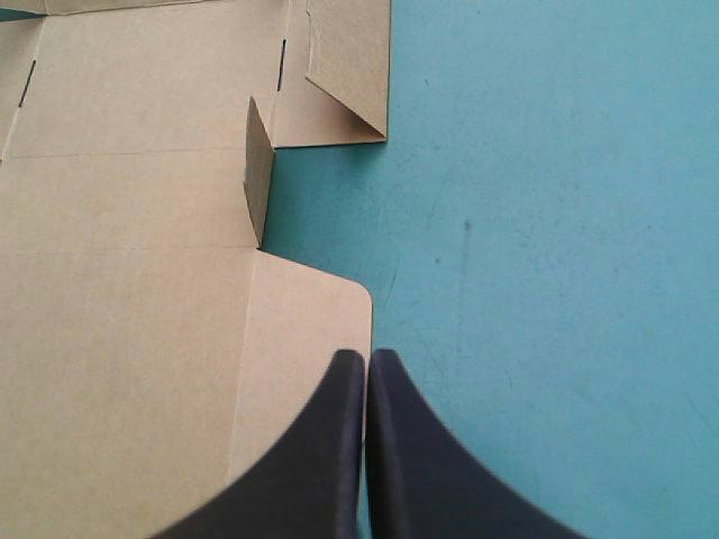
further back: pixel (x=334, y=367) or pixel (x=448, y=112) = pixel (x=448, y=112)
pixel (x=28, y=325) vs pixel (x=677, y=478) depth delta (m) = 0.123
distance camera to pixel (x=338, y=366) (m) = 0.109
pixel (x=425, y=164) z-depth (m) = 0.467
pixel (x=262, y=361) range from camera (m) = 0.427
